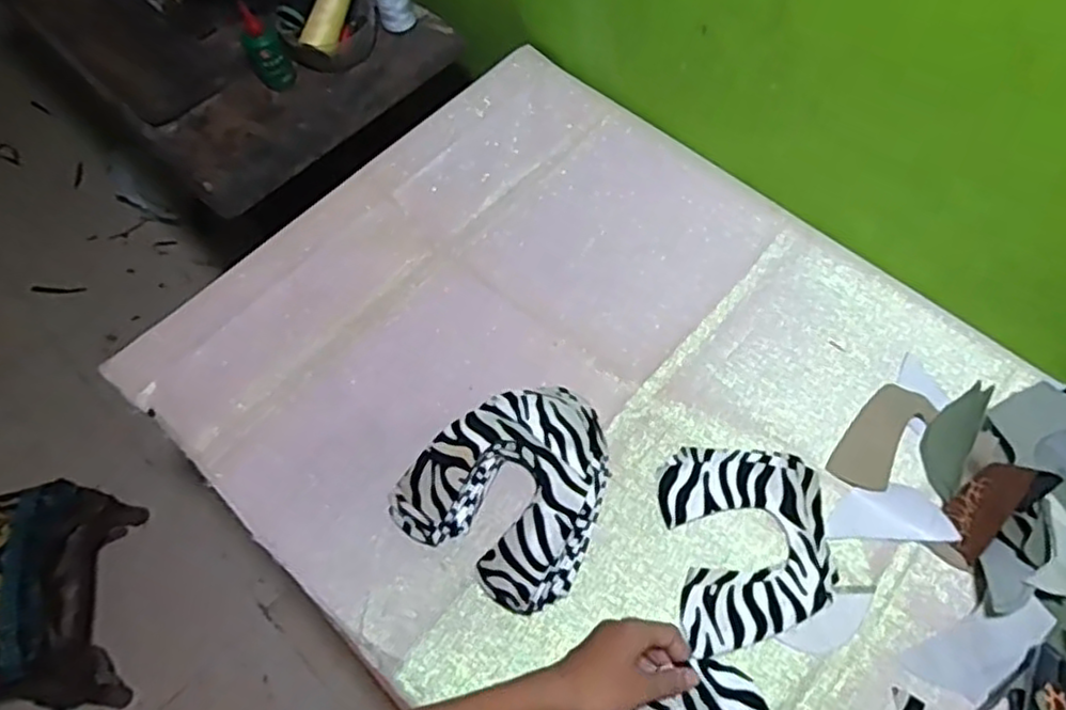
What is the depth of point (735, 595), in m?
0.615
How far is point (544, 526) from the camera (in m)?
0.614
